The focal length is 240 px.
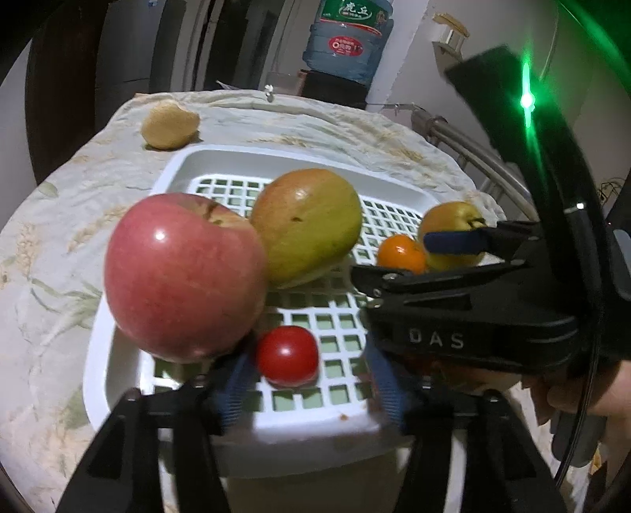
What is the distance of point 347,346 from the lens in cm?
14.2

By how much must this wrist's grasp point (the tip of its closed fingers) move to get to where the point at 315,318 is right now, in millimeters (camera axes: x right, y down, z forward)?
(3, -6, 18)

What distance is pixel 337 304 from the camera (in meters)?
0.161

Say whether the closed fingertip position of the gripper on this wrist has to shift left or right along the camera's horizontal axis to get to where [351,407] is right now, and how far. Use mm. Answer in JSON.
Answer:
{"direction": "right", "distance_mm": 22}

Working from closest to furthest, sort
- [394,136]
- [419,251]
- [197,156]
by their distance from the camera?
1. [419,251]
2. [197,156]
3. [394,136]

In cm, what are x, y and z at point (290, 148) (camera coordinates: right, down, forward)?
(-3.1, -17.5, 31.4)

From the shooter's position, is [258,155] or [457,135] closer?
[258,155]

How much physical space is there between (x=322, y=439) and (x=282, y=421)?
2.9cm

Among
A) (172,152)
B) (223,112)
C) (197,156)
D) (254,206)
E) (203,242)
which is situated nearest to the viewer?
(203,242)

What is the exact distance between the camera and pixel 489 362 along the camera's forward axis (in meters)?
0.057

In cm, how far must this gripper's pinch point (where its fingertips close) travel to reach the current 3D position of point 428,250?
11.8

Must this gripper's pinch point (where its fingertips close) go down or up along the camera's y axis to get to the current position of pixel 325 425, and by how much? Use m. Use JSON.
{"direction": "down", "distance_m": 0.041}

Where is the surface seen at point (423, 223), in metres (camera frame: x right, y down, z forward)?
(0.103, -0.044, 0.204)

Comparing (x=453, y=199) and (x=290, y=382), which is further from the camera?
(x=453, y=199)

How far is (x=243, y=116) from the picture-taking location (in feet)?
1.204

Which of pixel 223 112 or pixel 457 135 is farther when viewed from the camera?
pixel 457 135

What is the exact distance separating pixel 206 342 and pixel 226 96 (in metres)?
0.505

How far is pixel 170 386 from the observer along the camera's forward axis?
0.097 meters

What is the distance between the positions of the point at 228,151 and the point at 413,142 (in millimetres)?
451

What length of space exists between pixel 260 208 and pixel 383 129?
0.468m

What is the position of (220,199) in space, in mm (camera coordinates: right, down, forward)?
(-77, -61, 189)

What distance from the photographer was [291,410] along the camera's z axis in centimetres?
10.9

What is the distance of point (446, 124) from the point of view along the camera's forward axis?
53.5cm

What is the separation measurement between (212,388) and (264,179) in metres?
0.202

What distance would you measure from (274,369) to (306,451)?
39 mm

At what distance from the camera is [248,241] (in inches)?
3.58

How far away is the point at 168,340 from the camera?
0.071 m
